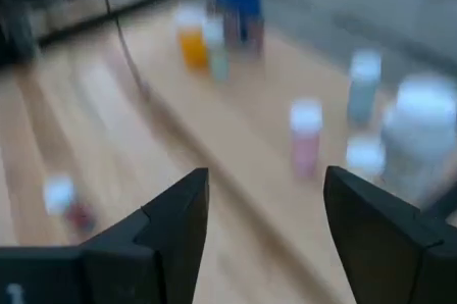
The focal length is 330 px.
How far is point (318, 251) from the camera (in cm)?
24.8
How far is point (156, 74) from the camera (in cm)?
44.4
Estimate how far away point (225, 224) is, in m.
0.323
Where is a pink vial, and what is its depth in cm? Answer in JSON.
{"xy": [306, 114], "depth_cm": 26.5}
